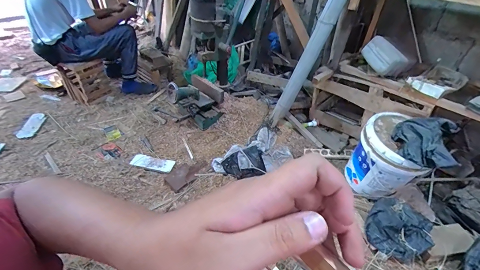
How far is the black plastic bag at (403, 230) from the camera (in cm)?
107.7
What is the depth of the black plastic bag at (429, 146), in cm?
101.1
